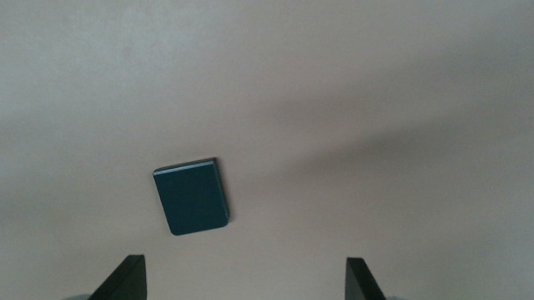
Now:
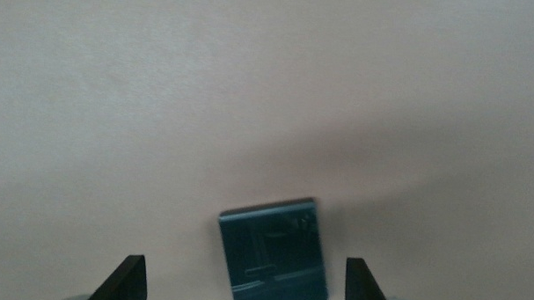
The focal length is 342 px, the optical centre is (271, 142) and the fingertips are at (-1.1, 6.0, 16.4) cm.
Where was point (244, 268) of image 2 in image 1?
[173, 204]
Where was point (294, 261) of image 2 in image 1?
[205, 198]
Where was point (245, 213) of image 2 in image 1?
[170, 169]
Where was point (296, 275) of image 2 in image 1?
[207, 207]
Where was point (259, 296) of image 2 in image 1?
[185, 221]
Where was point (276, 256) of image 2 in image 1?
[194, 195]
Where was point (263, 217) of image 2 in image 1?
[182, 171]
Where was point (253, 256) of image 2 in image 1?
[179, 196]
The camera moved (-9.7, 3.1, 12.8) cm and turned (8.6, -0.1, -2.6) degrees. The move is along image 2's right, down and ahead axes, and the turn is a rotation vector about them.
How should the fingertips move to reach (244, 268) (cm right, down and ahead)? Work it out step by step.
In image 1: (173, 204)
Lens distortion: small
Corrected for the turn = (173, 204) rotated by (-8.6, 0.1, 2.6) degrees = (166, 254)
Parallax in x = 166 - 244 = -78 px
Pixels from centre = 166 - 271 = -105 px
Depth = (focal length * move right - pixels from centre * move ahead) / parallax = (342 * (-9.7) - (-105) * 12.8) / (-78) = (-3317.4 - (-1344)) / (-78) = -1973.4 / (-78) = 25.3 cm
Right of the camera = (x - centre x) * depth / focal length = (244 - 271) * 25.3 / 342 = -2.0 cm
Down from the camera = (y - centre y) * depth / focal length = (268 - 142) * 25.3 / 342 = 9.3 cm
Offset = (right, down, depth) - fingertips = (-2.0, 9.3, 25.3) - (-1.1, 6.0, 16.4) = (-0.9, 3.3, 8.9) cm
Between the fingers? no
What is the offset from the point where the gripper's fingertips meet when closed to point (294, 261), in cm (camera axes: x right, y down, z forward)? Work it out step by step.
In image 1: (205, 198)
Lens distortion: small
Corrected for the turn = (205, 198) rotated by (-8.6, 0.1, 2.6) degrees = (199, 249)
Parallax in x = 199 - 294 = -95 px
Pixels from centre = 199 - 271 = -72 px
Depth = (focal length * move right - pixels from centre * move ahead) / parallax = (342 * (-9.7) - (-72) * 12.8) / (-95) = (-3317.4 - (-921.6)) / (-95) = -2395.8 / (-95) = 25.2 cm
Right of the camera = (x - centre x) * depth / focal length = (294 - 271) * 25.2 / 342 = 1.7 cm
Down from the camera = (y - centre y) * depth / focal length = (261 - 142) * 25.2 / 342 = 8.8 cm
Offset = (right, down, depth) - fingertips = (1.7, 8.8, 25.2) - (-1.1, 6.0, 16.4) = (2.8, 2.8, 8.8) cm
Between the fingers? no
